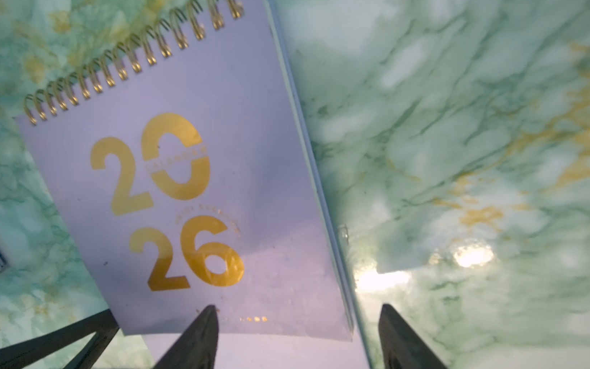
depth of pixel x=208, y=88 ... 9.0 cm.
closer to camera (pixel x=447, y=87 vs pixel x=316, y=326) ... Pixel x=447, y=87.
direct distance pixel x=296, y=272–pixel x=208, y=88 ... 7.7 cm.
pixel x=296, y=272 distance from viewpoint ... 10.1 cm.
